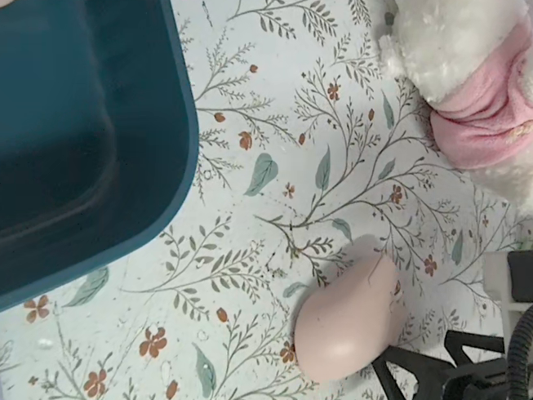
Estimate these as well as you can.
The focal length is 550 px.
To close the gap between the pink mouse and the fluffy white plush toy by moving only the fluffy white plush toy, which way should the arm slide it in the image, right or left?

left

Seen by the camera, which item is not farther right, the fluffy white plush toy or the pink mouse?

the pink mouse

